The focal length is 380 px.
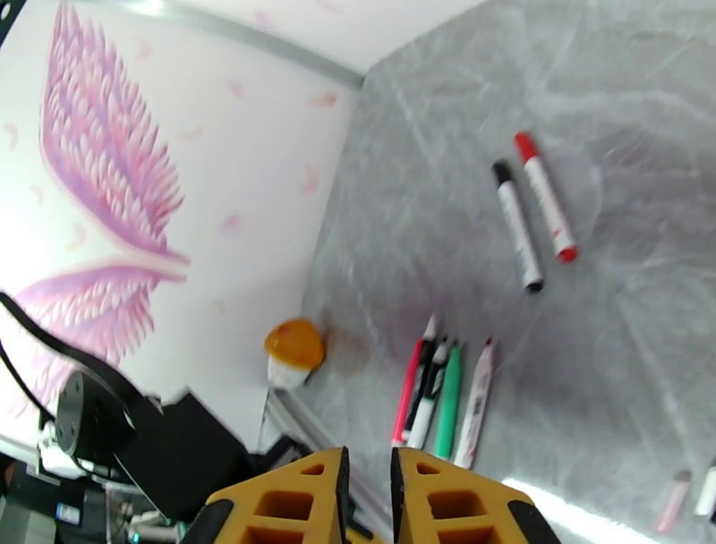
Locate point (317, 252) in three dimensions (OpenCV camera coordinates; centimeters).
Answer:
(-9.9, -4.1, 73.3)

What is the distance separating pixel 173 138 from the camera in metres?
0.641

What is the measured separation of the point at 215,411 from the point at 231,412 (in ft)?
0.122

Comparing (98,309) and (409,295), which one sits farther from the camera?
(98,309)

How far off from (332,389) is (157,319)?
39.3 centimetres

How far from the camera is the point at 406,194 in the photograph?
51.8 centimetres

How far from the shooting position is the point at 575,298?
0.272 meters

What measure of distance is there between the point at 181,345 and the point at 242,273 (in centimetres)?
20.2

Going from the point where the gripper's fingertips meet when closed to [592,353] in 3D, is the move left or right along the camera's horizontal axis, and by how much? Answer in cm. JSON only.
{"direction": "right", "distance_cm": 16.9}

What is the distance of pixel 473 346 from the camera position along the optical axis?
0.355 m

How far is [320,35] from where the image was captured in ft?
2.153

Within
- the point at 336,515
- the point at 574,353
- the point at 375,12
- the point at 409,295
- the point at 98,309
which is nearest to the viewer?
the point at 336,515

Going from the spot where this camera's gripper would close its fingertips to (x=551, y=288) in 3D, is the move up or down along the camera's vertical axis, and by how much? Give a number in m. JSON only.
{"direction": "up", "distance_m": 0.037}

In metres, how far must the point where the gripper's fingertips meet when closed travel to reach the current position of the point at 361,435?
0.416

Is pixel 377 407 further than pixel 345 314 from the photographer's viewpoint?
No

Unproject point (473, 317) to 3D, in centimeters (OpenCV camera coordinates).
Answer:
(10.3, 4.3, 36.5)

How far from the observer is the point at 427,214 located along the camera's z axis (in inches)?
18.42

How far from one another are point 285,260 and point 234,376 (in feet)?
0.895

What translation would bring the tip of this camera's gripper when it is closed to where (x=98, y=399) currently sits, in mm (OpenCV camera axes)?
(-151, 20, 67)

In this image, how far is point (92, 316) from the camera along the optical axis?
60.2 centimetres

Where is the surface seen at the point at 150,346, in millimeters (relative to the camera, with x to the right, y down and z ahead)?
(-445, 149, 669)

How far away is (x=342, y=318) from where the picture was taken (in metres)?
0.590

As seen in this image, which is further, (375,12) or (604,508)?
(375,12)

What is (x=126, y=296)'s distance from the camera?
637 mm

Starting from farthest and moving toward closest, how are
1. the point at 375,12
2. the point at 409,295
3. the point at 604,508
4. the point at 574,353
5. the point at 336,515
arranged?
the point at 375,12
the point at 409,295
the point at 574,353
the point at 604,508
the point at 336,515

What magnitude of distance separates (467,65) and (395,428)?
1.567ft

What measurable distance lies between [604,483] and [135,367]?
2.625 feet
